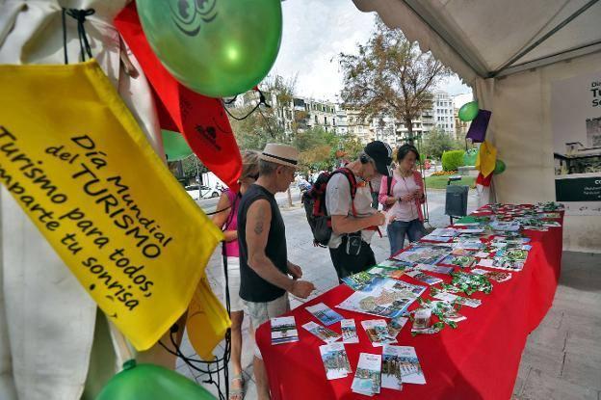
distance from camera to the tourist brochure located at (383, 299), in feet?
6.4
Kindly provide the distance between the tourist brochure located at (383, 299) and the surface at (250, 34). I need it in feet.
4.8
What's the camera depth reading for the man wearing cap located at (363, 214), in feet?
8.7
